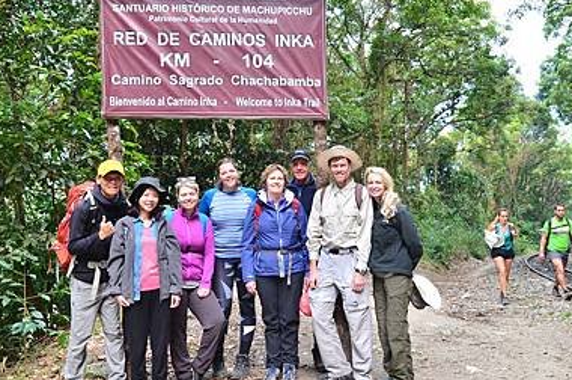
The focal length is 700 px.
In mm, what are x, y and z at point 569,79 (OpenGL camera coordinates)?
(14426, 5626, -34799)

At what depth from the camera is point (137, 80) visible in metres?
6.53

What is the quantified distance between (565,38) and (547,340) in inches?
1015

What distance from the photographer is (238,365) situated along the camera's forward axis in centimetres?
609

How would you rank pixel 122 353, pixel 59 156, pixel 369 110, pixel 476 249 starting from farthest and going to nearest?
pixel 476 249 → pixel 369 110 → pixel 59 156 → pixel 122 353

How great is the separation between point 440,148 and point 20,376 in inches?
1158

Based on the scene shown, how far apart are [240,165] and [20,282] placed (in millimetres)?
8769

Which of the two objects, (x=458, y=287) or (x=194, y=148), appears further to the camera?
(x=458, y=287)

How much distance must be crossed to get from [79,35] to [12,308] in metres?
3.23

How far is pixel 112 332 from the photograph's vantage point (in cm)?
541

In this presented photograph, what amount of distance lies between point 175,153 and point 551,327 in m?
8.22

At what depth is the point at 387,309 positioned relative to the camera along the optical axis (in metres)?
5.61

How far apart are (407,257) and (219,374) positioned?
193 centimetres

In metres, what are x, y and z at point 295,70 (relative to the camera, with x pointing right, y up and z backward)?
(0.09, 1.13, -6.59)

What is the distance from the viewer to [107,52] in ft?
21.3

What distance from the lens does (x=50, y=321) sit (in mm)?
8393

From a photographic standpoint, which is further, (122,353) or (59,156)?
(59,156)

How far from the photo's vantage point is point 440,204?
110 feet

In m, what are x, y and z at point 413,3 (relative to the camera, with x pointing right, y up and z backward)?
(4.16, 6.08, -22.65)

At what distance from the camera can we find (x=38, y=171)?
7636 millimetres

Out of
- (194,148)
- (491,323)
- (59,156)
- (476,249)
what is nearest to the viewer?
(59,156)

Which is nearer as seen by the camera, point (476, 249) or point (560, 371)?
point (560, 371)

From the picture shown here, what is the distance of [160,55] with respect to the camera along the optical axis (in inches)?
257
